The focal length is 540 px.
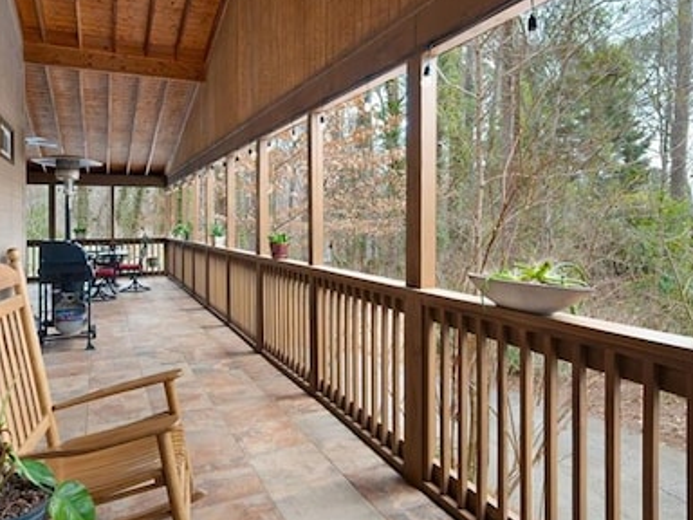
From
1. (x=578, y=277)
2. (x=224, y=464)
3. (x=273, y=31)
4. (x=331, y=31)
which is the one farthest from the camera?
(x=273, y=31)

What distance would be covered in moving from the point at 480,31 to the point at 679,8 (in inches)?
34.9

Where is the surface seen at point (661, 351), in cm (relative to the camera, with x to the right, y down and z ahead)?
(90, 26, 152)

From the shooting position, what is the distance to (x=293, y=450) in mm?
3117

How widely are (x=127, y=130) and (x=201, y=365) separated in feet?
25.9

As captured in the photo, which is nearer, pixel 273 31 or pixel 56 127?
pixel 273 31

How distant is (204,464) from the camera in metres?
2.93

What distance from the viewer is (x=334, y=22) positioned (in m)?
3.61

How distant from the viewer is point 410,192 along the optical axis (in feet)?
9.05

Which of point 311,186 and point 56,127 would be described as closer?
point 311,186

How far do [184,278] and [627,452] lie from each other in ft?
28.2

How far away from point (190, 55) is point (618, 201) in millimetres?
7489

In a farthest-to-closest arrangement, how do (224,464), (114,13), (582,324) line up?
(114,13) → (224,464) → (582,324)

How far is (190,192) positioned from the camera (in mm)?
11115

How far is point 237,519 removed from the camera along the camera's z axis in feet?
7.90

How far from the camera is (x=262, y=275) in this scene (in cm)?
524

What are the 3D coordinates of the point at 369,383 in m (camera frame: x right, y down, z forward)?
(0.14, 0.76, 3.37)

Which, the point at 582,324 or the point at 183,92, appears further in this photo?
the point at 183,92

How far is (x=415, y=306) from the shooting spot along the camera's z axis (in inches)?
108

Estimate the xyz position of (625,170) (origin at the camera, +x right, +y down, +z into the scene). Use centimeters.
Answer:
(137, -44, 258)

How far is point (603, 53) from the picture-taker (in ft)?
8.98

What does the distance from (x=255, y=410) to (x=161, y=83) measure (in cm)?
743

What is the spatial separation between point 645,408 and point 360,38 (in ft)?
8.35
